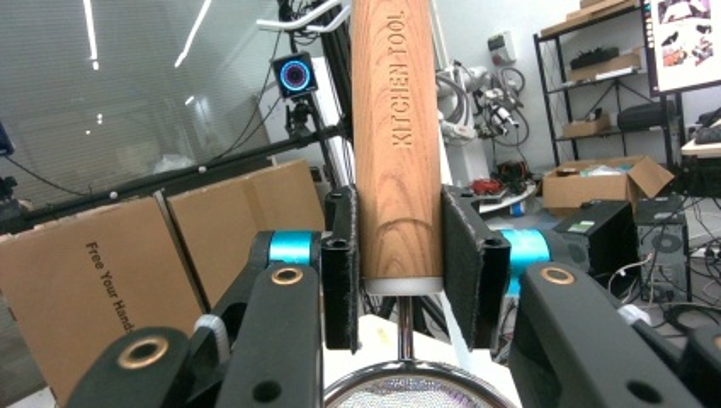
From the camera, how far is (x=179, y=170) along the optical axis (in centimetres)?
110.0

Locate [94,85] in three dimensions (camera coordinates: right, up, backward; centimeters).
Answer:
(-187.5, 83.2, -258.7)

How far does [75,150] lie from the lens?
254.4 centimetres

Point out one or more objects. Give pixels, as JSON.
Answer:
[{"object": "handle", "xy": [397, 128]}]

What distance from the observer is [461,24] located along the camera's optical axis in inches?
127.24

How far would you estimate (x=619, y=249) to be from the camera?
59.12 inches

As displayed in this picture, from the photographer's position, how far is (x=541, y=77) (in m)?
2.826

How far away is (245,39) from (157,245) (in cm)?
208.8

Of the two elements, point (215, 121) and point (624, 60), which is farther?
point (215, 121)

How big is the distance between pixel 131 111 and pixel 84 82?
32.8 cm

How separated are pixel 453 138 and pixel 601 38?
1.206 metres

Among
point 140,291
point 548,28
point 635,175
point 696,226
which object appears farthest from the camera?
point 548,28

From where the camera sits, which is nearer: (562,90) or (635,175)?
(635,175)

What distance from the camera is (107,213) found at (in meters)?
1.618

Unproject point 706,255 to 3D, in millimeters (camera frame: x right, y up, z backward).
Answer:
(1481, -224, -1570)

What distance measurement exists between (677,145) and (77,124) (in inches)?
156.67

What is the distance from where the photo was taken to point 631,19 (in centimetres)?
240.2

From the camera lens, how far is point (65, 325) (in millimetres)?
1548
